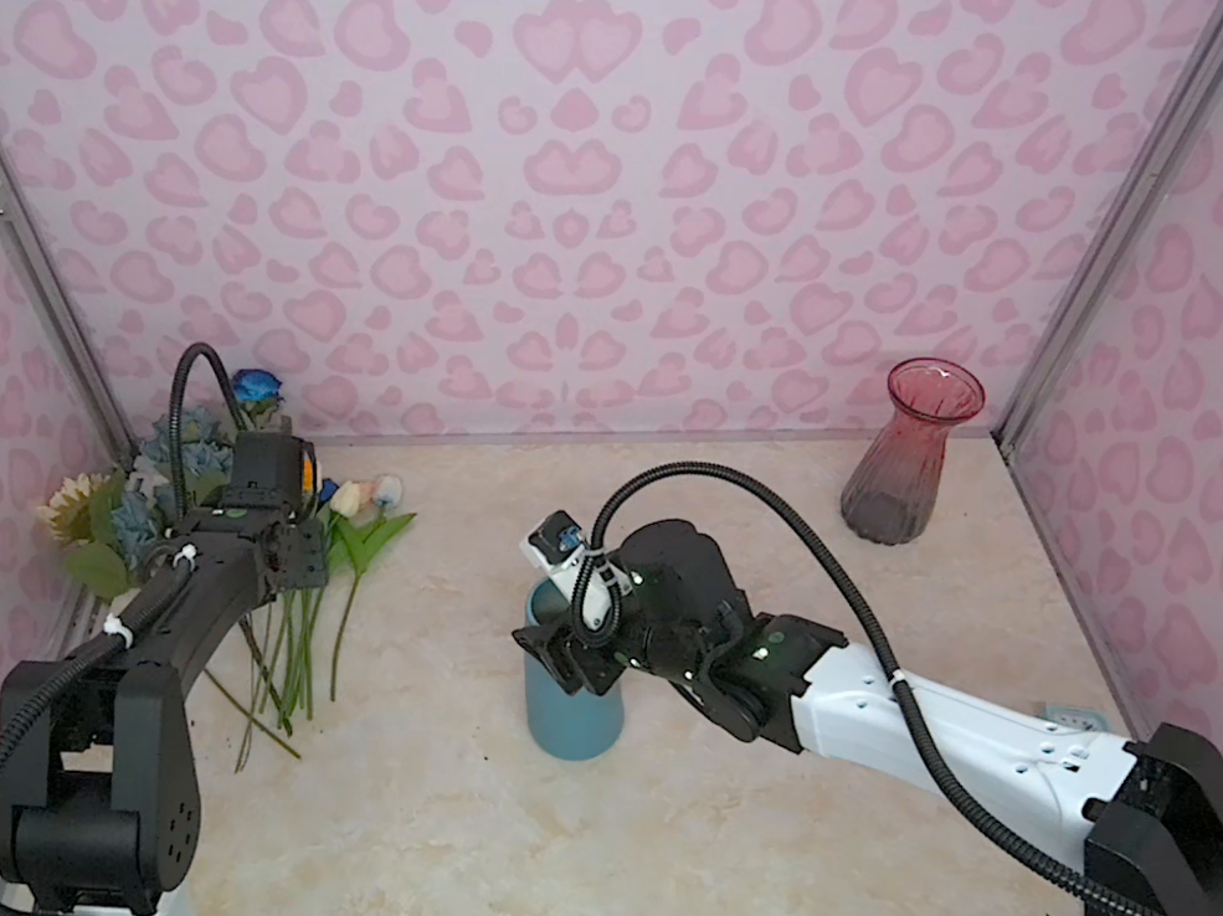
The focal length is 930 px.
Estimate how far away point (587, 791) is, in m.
0.92
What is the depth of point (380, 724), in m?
0.97
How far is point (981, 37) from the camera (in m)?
0.89
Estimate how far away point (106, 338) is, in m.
1.14
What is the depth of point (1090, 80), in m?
0.92
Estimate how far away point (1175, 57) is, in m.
0.90
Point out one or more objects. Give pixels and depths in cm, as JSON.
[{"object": "red glass vase", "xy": [889, 492], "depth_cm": 106.2}]
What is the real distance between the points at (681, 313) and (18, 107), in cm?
73.6
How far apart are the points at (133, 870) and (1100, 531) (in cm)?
110.3
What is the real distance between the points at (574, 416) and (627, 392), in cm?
7.9
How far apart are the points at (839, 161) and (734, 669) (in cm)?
63.2
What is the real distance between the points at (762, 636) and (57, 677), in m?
0.44
